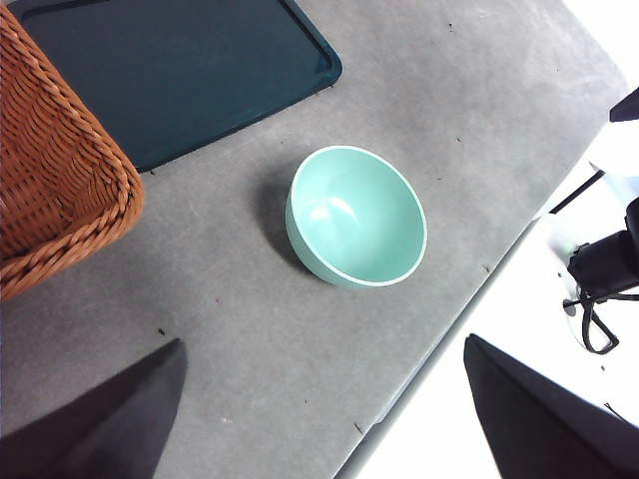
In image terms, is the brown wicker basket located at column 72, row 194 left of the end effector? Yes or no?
yes
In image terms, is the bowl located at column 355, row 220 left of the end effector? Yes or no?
no
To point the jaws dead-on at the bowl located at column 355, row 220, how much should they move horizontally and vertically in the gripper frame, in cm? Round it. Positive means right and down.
(3, 5)
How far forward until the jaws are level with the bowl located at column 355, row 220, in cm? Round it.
28
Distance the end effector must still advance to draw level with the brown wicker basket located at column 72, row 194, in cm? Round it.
18
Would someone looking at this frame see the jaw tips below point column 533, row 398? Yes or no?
no
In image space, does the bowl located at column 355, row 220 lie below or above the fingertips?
above
